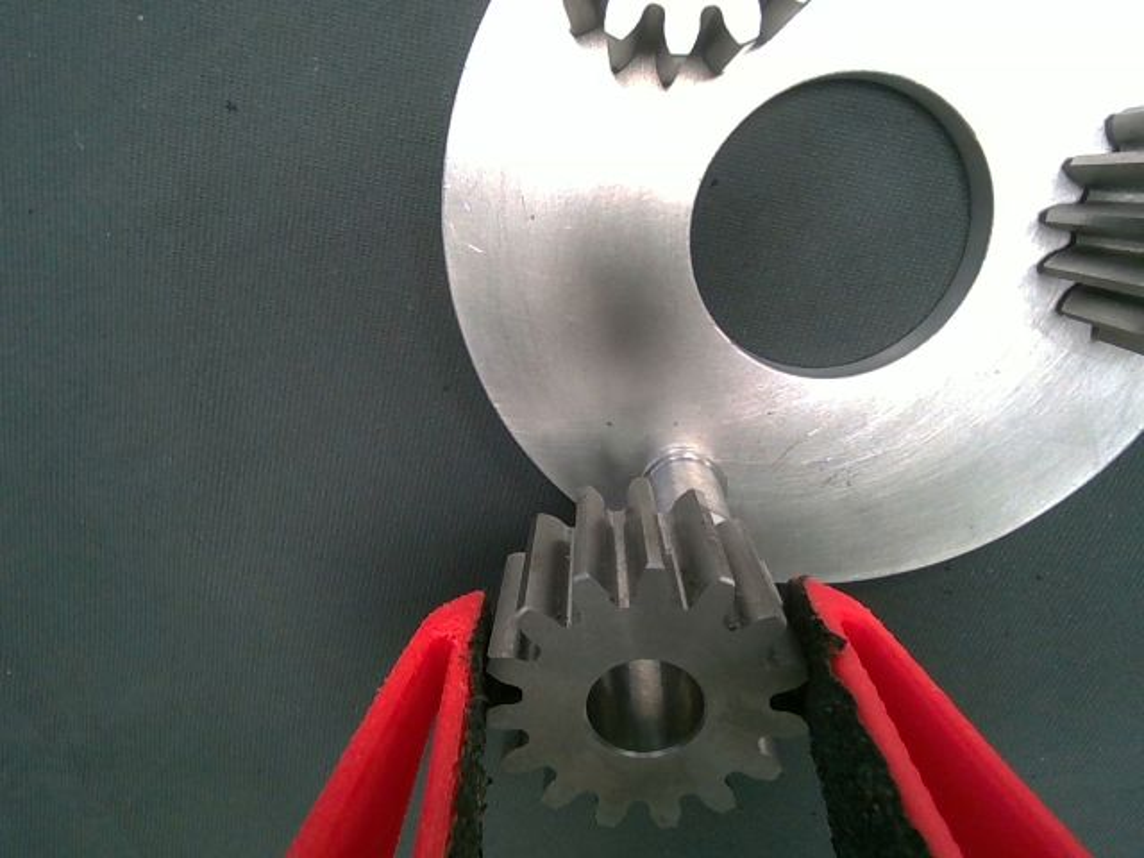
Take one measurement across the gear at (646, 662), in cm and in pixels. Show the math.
True size: about 4.5 cm
Endpoints: (646, 479), (646, 803)
Size in the image = 803 - 479 = 324 px
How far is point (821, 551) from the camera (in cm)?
13.9
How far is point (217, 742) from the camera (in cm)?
17.4
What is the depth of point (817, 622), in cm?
8.2
